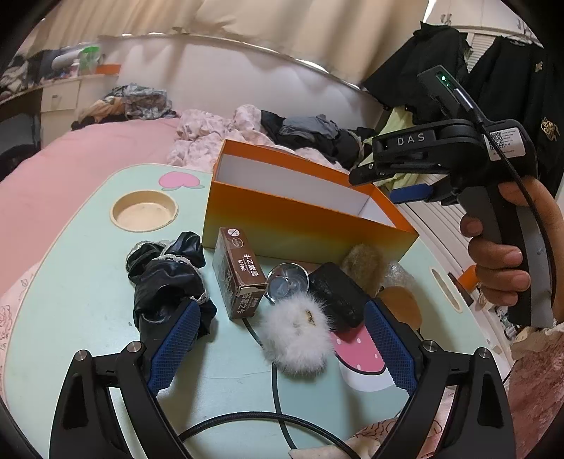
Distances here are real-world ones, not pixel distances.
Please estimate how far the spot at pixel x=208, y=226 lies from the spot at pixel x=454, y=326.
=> 0.348 m
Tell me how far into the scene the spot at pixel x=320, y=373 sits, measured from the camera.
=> 0.130 m
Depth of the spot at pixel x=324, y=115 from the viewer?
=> 1.179 m
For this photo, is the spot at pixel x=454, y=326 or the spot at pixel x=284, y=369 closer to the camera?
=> the spot at pixel x=284, y=369
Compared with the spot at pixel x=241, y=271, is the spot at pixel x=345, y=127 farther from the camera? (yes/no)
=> yes
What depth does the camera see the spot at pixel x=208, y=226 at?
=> 0.172 m
